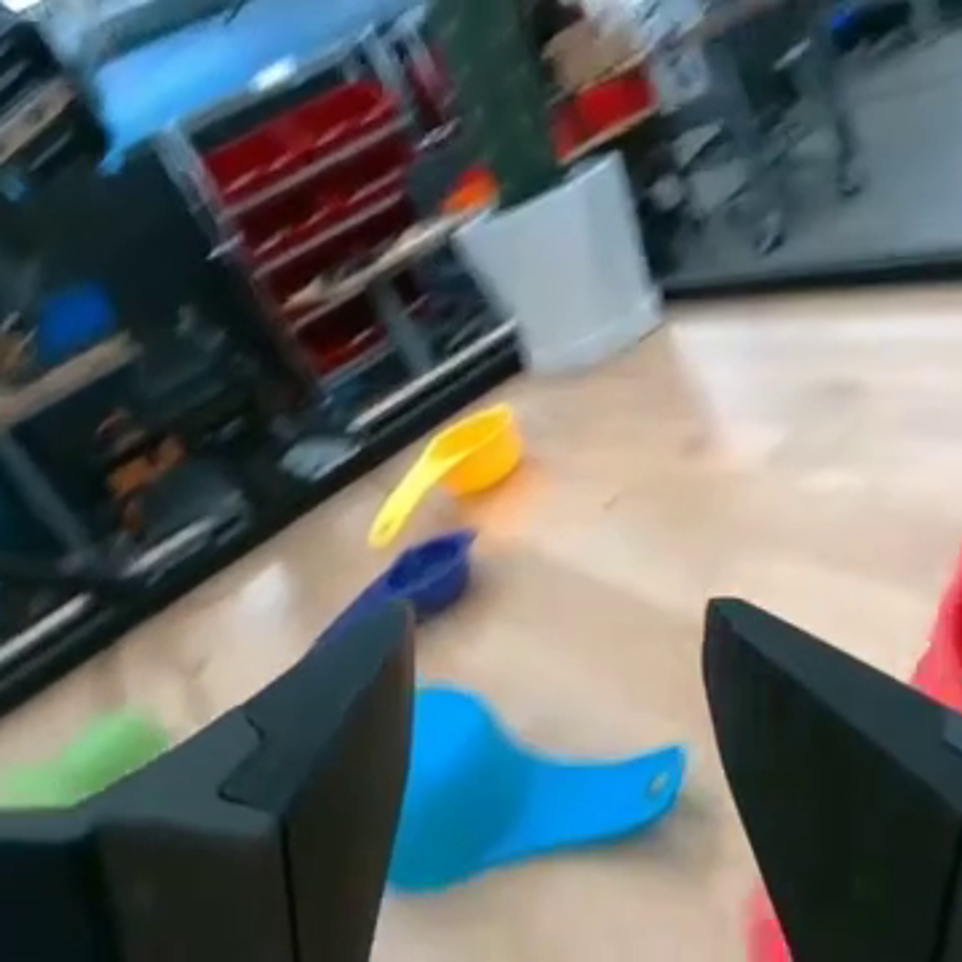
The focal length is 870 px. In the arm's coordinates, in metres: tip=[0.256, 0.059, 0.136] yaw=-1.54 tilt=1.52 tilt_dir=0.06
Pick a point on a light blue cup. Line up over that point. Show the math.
Light blue cup: pixel (506, 803)
Going straight down, the gripper lands: below the image
Gap right in the image ≈ -0.076 m
Gap up in the image ≈ 0.139 m
Image right, in the arm's axes = (cos(yaw), sin(yaw)) = (cos(-1.54), sin(-1.54)) = (0.031, -1.000)
Image up, in the arm's axes = (-sin(yaw), cos(yaw)) = (1.000, 0.031)
Move = gap right × image right + gap up × image up = -0.076 × (0.031, -1.000) + 0.139 × (1.000, 0.031) = (0.137, 0.080) m
Target = tip + move = (0.256, 0.059) + (0.137, 0.080) = (0.393, 0.139) m
Length of the move = √(0.137² + 0.080²) = 0.159 m
Lined up before moving (within 0.02 m)? 0.159 ≥ 0.02, so no
